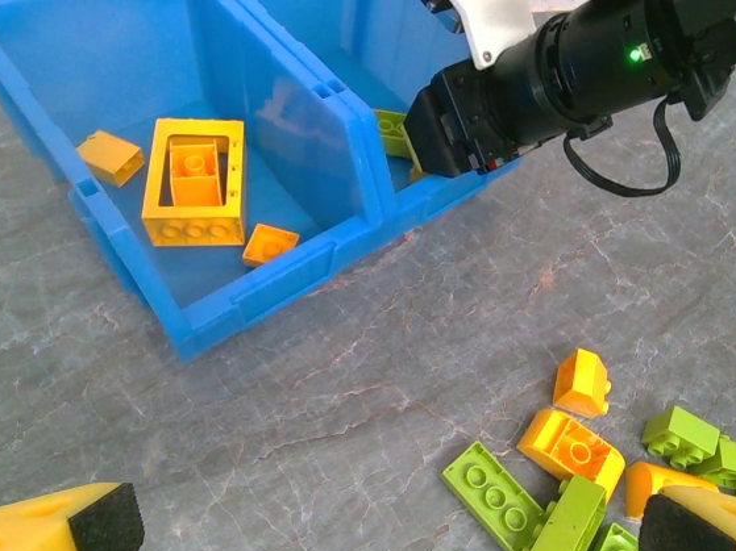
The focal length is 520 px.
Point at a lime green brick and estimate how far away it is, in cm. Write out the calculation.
Pixel: (573, 518)
Endpoints: (540, 526), (586, 550)
Size in pixels = √((586 - 540)² + (550 - 526)²) = 52 px
True size ≈ 2.7 cm
Depth = focal length · true size / size in pixels = 520 · 2.7 / 52 = 27.0 cm
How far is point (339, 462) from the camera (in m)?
0.316
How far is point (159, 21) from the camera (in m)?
0.374
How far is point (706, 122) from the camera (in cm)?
53.8
